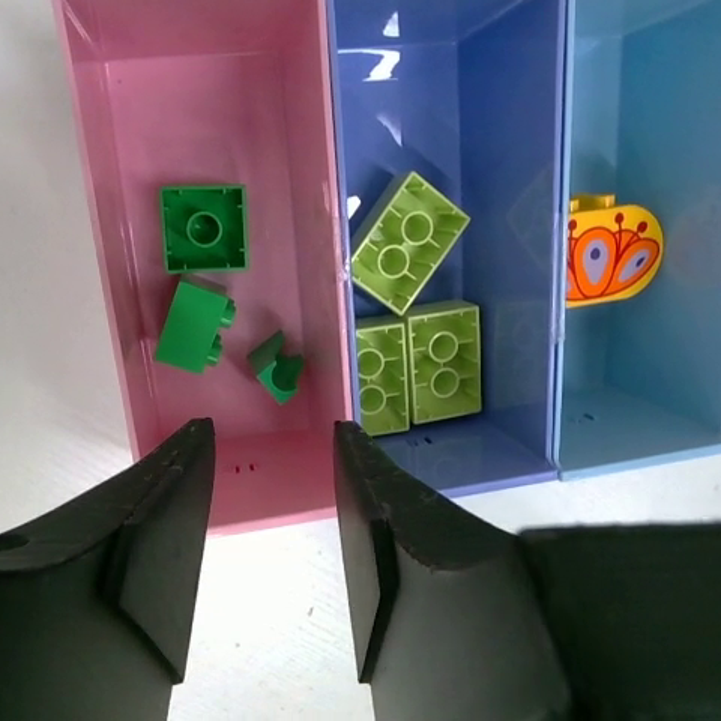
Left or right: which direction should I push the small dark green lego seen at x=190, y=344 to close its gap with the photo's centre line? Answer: right
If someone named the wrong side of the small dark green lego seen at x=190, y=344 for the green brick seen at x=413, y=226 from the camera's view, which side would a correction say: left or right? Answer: right
